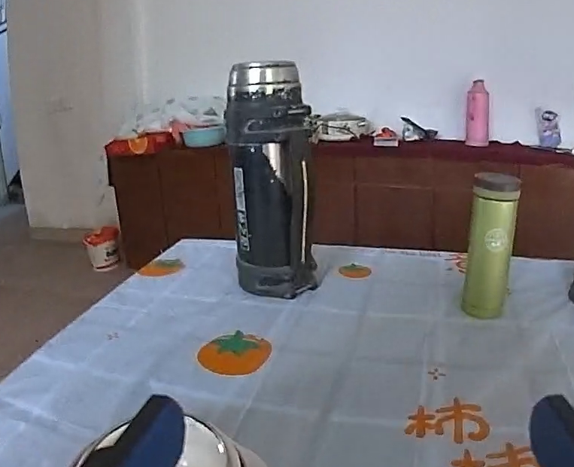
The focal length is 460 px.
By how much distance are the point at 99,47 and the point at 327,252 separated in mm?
2985

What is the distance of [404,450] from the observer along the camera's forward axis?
35.8 cm

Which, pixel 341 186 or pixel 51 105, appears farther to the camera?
pixel 51 105

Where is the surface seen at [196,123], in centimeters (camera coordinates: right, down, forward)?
(-55.9, -67.0, 272.7)

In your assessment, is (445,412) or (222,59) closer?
(445,412)

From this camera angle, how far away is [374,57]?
2455 millimetres

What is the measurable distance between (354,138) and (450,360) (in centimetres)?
208.5

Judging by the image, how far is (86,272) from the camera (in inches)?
120.61

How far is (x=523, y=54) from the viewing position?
2.15 metres

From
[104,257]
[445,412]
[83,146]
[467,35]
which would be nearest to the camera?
[445,412]

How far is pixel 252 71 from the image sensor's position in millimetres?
591

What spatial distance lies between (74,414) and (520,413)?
45.9cm

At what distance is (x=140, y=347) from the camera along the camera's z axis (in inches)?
21.86

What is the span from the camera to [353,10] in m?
2.41

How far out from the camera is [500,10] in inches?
83.57

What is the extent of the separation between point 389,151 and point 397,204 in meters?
0.27

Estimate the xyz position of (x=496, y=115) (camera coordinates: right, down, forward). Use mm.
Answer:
(1131, -675, 2308)

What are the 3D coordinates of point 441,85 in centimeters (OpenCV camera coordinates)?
(82.8, -83.6, 236.8)

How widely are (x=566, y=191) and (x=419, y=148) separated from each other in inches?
30.59

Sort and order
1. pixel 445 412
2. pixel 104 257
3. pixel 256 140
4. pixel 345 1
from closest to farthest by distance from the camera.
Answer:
1. pixel 445 412
2. pixel 256 140
3. pixel 345 1
4. pixel 104 257

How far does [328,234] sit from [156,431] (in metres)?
2.35

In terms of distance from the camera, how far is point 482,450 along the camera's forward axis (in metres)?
0.34

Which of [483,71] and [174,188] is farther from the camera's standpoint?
[174,188]
